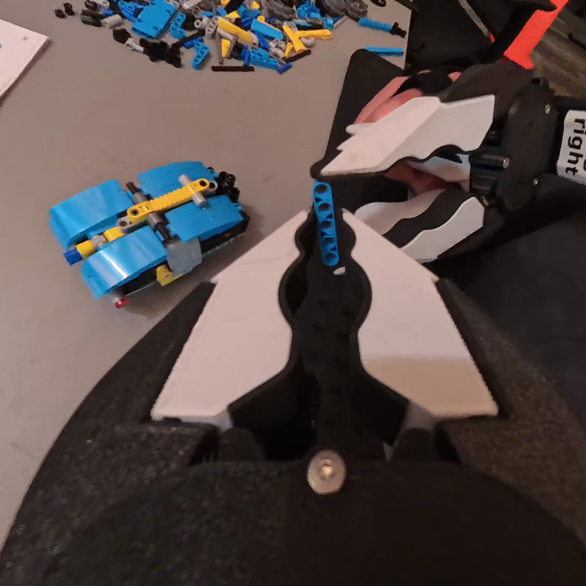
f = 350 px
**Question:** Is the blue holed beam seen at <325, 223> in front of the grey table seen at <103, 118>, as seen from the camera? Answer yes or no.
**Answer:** Yes

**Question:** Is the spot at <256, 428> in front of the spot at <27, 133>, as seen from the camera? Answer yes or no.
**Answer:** Yes

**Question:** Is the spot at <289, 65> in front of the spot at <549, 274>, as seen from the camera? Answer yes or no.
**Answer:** No

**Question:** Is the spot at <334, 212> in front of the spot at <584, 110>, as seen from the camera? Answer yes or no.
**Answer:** Yes

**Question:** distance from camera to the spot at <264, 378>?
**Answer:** About 73 mm

